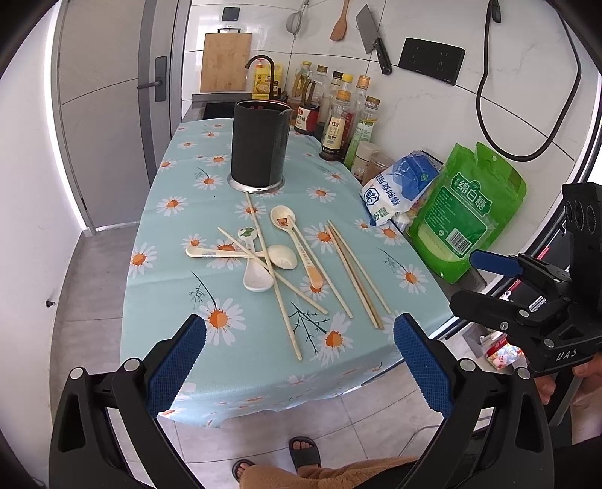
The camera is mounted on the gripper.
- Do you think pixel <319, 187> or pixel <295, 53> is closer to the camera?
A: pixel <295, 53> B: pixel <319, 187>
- B
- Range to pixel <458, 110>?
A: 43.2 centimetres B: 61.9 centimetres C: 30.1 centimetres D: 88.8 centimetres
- C
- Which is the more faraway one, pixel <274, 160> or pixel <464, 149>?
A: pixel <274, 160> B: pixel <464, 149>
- A
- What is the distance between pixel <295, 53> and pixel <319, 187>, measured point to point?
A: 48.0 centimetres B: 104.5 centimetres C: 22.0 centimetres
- B
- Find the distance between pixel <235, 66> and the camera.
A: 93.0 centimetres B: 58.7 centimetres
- A
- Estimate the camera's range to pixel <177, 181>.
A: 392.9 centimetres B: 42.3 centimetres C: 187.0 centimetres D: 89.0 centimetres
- B
